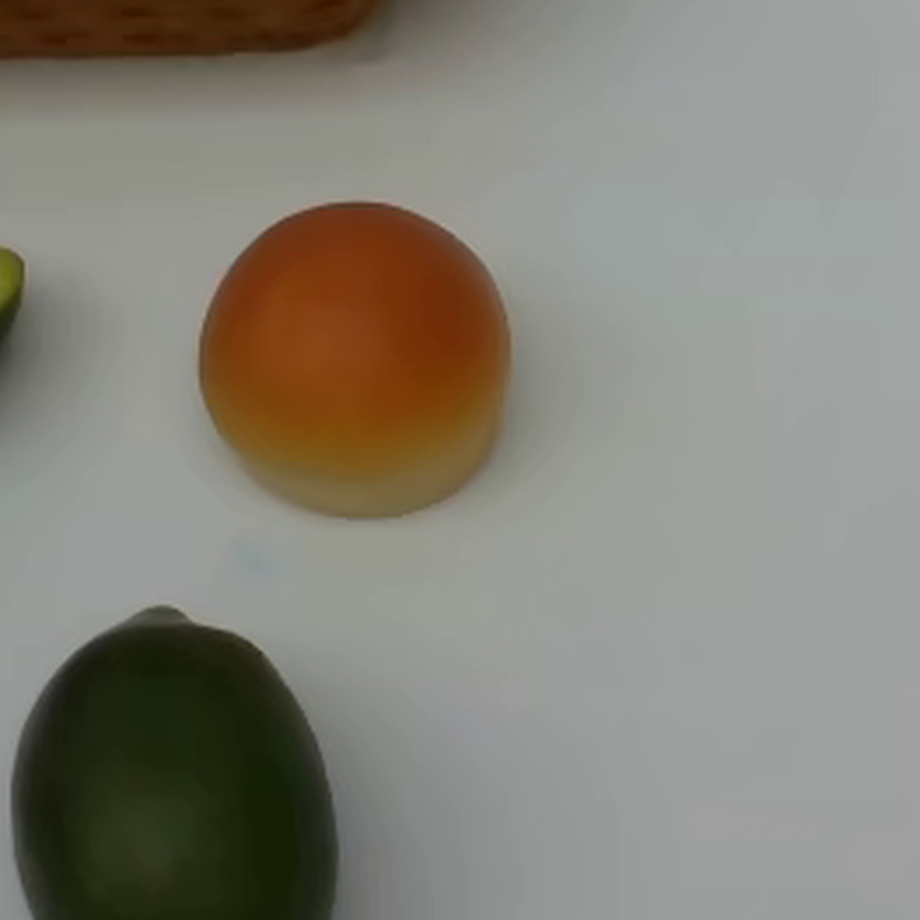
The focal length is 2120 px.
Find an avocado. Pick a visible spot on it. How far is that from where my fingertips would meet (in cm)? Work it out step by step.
Where the fingertips would meet: at (286, 771), depth ≈ 12.0 cm
Avocado: at (169, 795), depth ≈ 35.3 cm
Forward = object depth - fingertip depth = 35.3 - 12.0 = 23.3 cm
Right of the fingertips ≈ -1.5 cm
Down from the fingertips ≈ 6.2 cm
Distance = sqrt(forward^2 + right^2 + down^2) = sqrt(23.3^2 + (-1.5)^2 + 6.2^2) = 24.2 cm
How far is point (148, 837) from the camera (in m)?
0.350
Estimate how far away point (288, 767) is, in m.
0.364
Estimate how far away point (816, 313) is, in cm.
49.1
